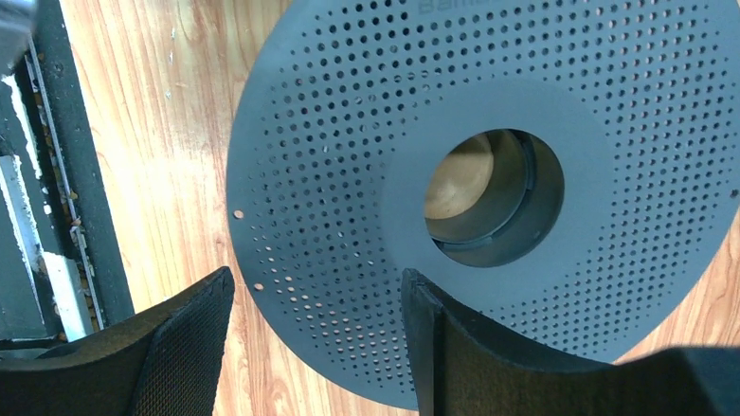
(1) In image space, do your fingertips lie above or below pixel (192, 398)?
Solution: above
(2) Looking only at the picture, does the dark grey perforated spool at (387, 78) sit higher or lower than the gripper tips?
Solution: higher
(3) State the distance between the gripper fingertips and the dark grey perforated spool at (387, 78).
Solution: ~7 centimetres
